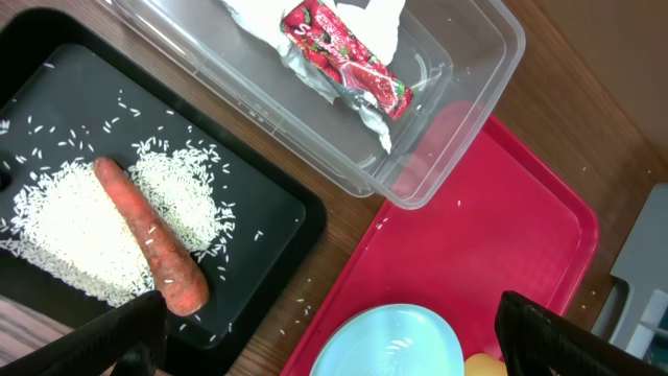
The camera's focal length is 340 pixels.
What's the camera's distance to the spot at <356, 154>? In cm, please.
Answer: 34.6 cm
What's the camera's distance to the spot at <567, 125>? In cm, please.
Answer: 44.0 cm
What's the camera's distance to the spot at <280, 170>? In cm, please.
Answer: 32.4 cm
